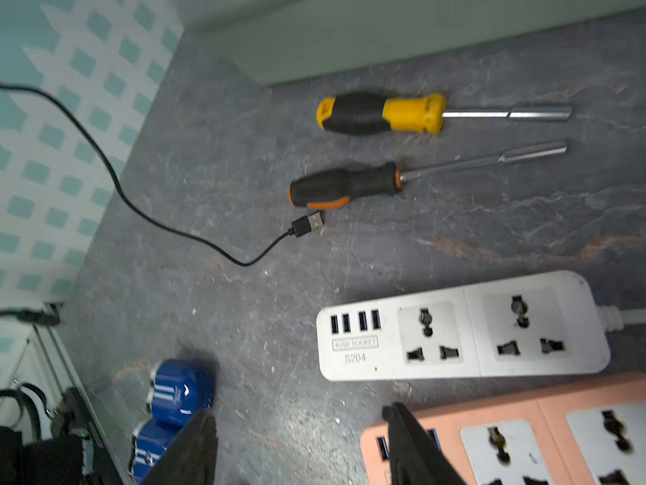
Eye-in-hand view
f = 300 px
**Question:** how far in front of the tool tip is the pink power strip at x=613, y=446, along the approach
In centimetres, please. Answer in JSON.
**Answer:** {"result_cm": 2.8}

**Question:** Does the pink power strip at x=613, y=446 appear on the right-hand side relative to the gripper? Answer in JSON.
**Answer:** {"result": true}

